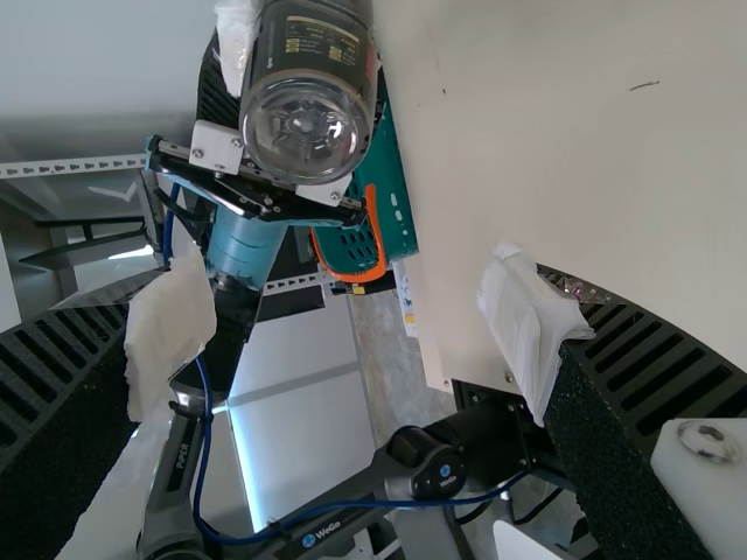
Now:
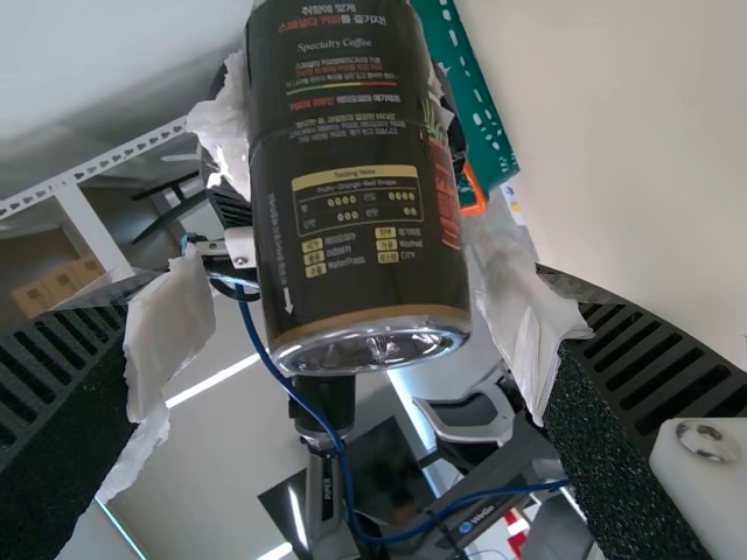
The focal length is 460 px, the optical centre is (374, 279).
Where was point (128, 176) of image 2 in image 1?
[39, 203]
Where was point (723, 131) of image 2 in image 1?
[553, 199]
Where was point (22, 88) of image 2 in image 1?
out of view
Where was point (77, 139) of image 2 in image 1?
[3, 148]
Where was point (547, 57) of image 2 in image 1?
[449, 149]
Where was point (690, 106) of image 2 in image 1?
[535, 183]
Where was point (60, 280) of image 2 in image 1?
out of view
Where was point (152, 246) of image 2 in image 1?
[37, 276]
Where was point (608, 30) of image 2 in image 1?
[489, 130]
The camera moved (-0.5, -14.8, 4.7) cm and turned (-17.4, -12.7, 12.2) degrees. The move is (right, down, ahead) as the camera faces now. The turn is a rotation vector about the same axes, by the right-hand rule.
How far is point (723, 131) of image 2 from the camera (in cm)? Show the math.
In image 1: (553, 199)
Lens distortion: small
With the camera's turn undone = (553, 199) rotated by (17.4, 12.7, -12.2) degrees = (673, -41)
Disparity in y = -41 - 131 = -172 px
Pixels from centre = -41 - 279 = -320 px
Depth = (focal length × move down - pixels from centre × move ahead) / disparity = (460 × (-14.8) - (-320) × 4.7) / (-172) = (-6808 - (-1504)) / (-172) = -5304 / (-172) = 30.8 cm
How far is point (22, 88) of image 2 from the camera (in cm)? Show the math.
In image 1: out of view, so can't triangulate
Depth ≈ 76.5 cm
